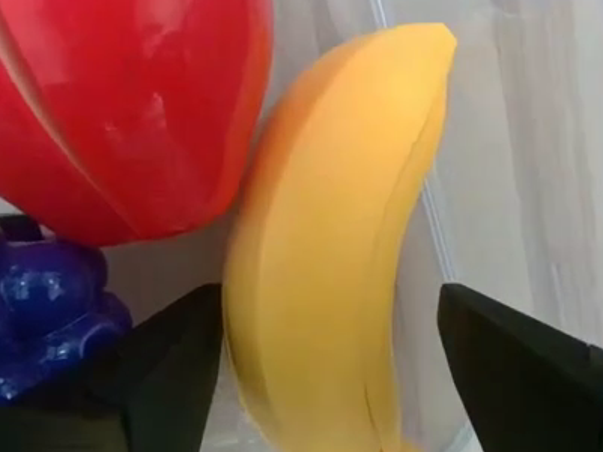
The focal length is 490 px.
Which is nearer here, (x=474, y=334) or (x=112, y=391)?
(x=112, y=391)

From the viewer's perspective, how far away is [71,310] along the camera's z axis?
73 mm

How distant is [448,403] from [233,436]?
5.8cm

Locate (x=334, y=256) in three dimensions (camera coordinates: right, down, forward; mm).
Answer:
(6, 5, 88)

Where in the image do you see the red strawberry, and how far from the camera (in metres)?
(62, 87), 0.061 metres

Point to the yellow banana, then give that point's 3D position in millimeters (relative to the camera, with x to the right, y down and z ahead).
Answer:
(331, 281), at (5, 10, 89)

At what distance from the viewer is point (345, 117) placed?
0.087m

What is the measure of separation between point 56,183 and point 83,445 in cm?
3.5

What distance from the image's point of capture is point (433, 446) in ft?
0.433

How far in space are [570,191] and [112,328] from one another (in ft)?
0.396

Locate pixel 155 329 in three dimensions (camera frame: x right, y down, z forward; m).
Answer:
(-0.025, 0.018, 0.082)

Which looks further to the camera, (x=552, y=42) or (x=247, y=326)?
(x=552, y=42)

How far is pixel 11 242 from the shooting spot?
7.1 cm

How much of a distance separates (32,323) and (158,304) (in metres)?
0.043

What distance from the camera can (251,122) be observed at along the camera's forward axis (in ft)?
0.269

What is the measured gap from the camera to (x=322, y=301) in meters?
0.089

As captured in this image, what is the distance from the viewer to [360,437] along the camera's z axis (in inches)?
3.91

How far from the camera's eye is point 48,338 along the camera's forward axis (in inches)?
2.79

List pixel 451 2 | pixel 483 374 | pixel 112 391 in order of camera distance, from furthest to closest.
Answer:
pixel 451 2 > pixel 483 374 > pixel 112 391
